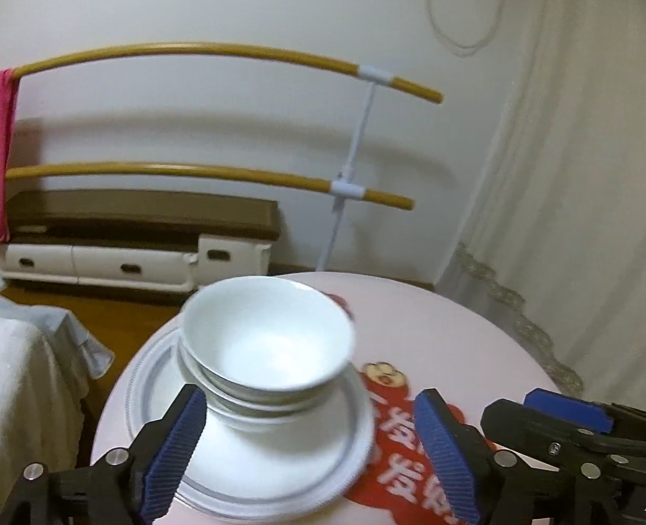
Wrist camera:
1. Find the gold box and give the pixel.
There isn't a gold box in this view.
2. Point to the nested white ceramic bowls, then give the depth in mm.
(268, 340), 289 mm
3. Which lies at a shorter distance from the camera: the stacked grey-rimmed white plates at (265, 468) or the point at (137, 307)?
The stacked grey-rimmed white plates at (265, 468) is in front.
